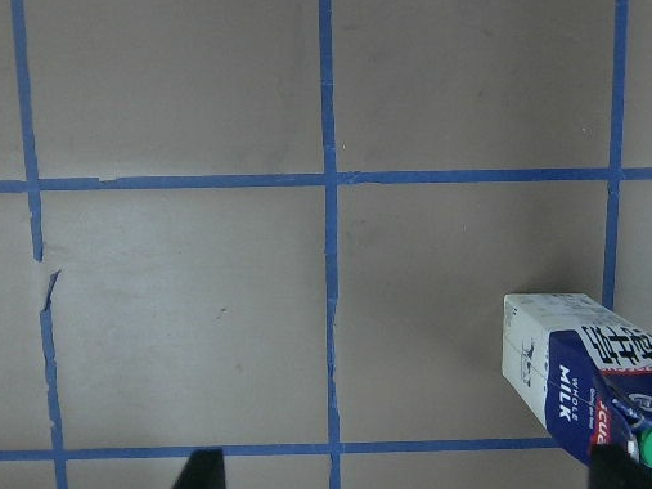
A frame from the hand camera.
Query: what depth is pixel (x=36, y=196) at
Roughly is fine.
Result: Close to 51 cm.
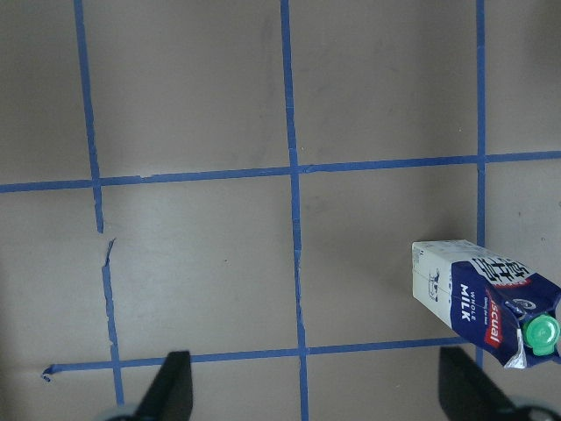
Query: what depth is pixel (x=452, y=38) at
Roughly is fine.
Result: Close to 49 cm.
